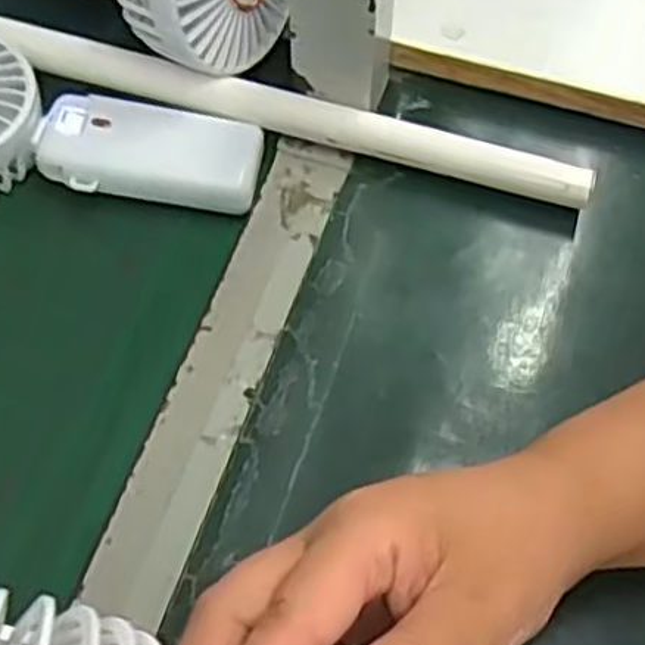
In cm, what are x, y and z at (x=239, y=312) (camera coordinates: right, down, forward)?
(-3.4, -0.5, 40.4)

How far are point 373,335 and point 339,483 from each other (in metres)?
0.065

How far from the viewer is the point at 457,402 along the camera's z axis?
1.237 feet

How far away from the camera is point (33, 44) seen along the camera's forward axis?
448mm

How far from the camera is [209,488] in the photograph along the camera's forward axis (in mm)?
365

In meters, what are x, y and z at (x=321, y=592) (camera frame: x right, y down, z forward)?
(0.001, 0.070, 0.246)

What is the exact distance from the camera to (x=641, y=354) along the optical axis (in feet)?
1.274

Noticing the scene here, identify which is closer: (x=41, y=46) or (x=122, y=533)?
(x=122, y=533)

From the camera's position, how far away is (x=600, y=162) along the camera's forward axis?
1.465ft

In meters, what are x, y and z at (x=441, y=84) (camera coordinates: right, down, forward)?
(0.061, -0.122, 0.465)

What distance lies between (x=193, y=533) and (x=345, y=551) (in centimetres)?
11.6

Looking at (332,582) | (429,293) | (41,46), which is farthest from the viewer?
(41,46)

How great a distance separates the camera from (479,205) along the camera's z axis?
43.4 centimetres

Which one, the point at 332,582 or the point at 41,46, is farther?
the point at 41,46

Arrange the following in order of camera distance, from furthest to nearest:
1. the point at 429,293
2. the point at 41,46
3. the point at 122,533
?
the point at 41,46, the point at 429,293, the point at 122,533

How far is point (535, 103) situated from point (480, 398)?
16.9cm

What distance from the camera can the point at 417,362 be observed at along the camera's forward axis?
1.264 ft

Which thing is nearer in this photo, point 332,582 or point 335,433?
point 332,582

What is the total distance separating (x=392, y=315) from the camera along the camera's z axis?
1.292ft

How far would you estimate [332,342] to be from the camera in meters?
0.387

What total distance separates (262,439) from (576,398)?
0.129 m

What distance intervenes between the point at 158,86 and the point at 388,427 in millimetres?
196

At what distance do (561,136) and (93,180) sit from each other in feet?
0.742
